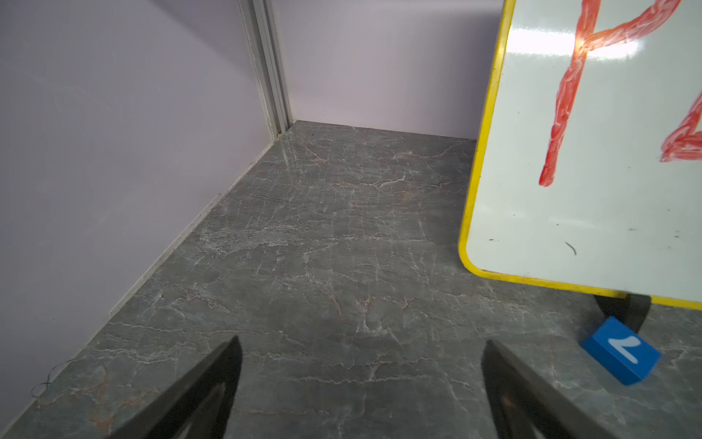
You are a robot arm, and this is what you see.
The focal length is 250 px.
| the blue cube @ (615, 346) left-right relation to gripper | Right. |
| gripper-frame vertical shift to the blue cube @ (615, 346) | 0.05 m down. |
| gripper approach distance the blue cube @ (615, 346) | 0.04 m. |
